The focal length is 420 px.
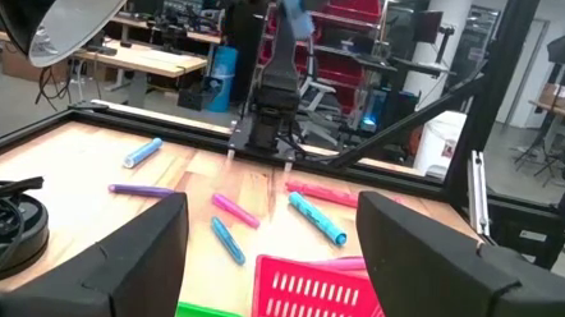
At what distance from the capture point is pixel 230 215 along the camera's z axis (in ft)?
1.799

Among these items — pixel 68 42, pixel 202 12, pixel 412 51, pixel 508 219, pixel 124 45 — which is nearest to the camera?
pixel 68 42

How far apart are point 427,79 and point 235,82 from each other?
199.3 centimetres

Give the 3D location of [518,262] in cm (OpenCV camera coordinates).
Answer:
(3.9, 1.7, 7.3)

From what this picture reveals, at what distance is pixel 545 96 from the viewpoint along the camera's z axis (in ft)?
17.706

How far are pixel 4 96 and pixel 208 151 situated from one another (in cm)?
335.9

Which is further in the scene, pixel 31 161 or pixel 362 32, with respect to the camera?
pixel 362 32

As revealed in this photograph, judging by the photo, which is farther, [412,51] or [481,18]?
[481,18]

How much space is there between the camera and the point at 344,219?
62.5 centimetres

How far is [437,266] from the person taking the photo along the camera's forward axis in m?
0.076

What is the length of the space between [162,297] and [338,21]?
4.550m

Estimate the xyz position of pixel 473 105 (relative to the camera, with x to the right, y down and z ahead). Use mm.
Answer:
(329, -93, 751)

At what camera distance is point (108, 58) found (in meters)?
1.871

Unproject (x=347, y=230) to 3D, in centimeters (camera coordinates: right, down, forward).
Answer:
(8.8, 10.0, 59.1)

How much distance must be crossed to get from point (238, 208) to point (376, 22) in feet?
13.898

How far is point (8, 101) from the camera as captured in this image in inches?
124.40

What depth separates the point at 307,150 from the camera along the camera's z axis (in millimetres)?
904

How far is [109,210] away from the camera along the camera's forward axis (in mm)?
480

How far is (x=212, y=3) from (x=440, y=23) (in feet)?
8.008

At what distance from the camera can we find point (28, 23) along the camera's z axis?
0.838 ft

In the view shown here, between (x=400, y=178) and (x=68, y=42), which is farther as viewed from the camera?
(x=400, y=178)

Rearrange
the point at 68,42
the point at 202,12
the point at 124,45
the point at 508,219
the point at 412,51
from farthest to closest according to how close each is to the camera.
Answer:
1. the point at 202,12
2. the point at 412,51
3. the point at 124,45
4. the point at 508,219
5. the point at 68,42

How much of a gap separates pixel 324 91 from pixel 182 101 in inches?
88.19
